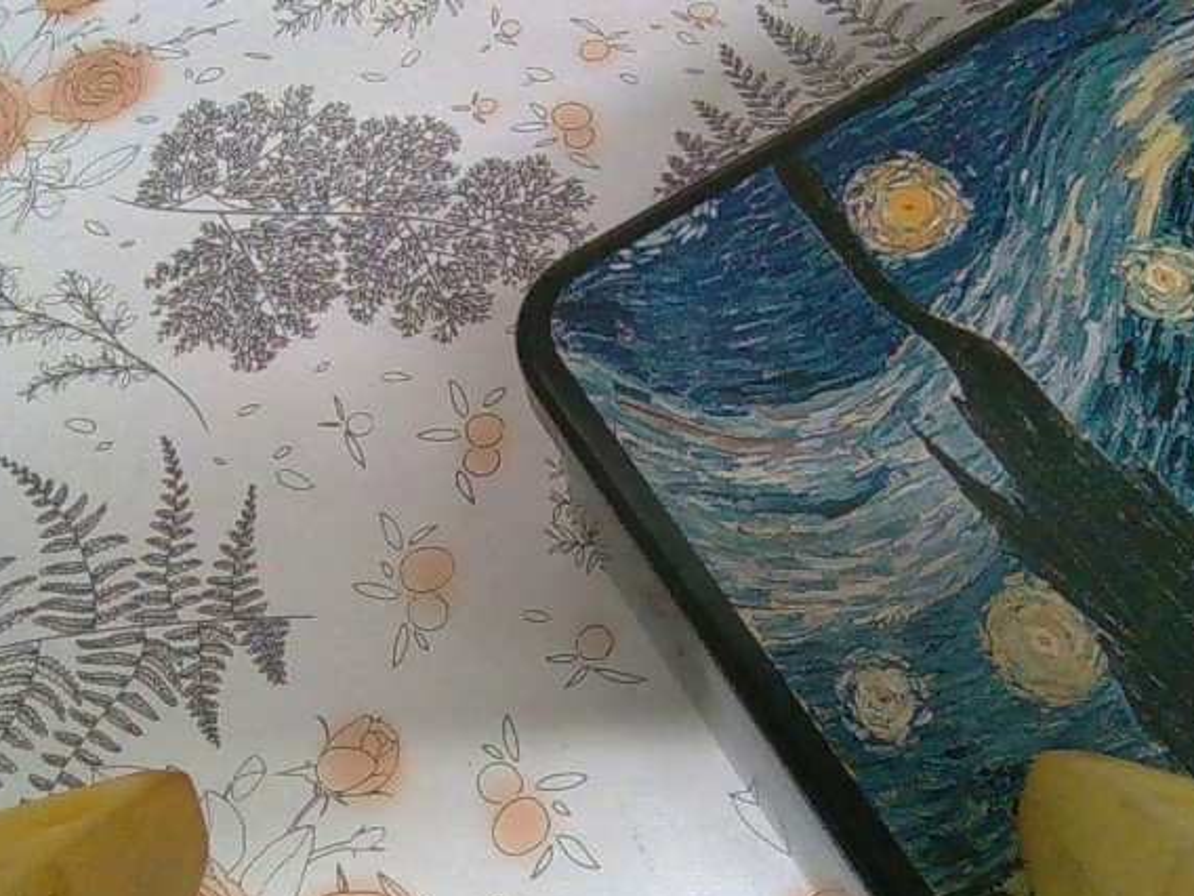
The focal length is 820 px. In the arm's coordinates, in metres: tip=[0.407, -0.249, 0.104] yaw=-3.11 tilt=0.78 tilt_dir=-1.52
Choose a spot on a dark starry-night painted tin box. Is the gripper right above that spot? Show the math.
Dark starry-night painted tin box: at (923, 421)
Going straight down, the gripper lands at: (615, 795)
Gap right in the picture ~ 0.048 m
Gap up in the picture ~ 0.054 m
Picture right, in the arm's axes = (cos(yaw), sin(yaw)) = (cos(-3.11), sin(-3.11)) = (-1.000, -0.032)
Picture up, in the arm's axes = (-sin(yaw), cos(yaw)) = (0.032, -1.000)
Move = gap right * picture right + gap up * picture up = 0.048 * (-1.000, -0.032) + 0.054 * (0.032, -1.000) = (-0.046, -0.056) m
New position = tip + move = (0.407, -0.249) + (-0.046, -0.056) = (0.361, -0.305) m
Distance to move = sqrt((-0.046)**2 + (-0.056)**2) = 0.072 m
Lined up (within 0.02 m)? 0.072 >= 0.02, so no
